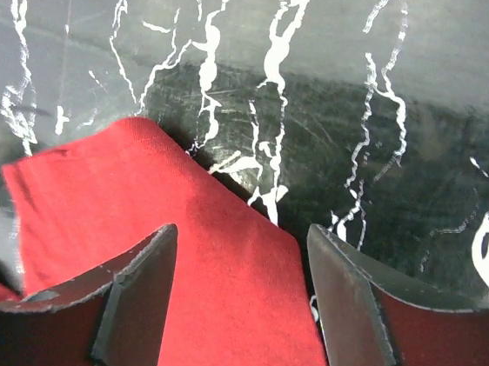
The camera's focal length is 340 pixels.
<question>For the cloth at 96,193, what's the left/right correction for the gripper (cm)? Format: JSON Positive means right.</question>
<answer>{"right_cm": -8.4}</answer>
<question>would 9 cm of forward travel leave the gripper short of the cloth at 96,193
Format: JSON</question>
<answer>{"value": false}</answer>
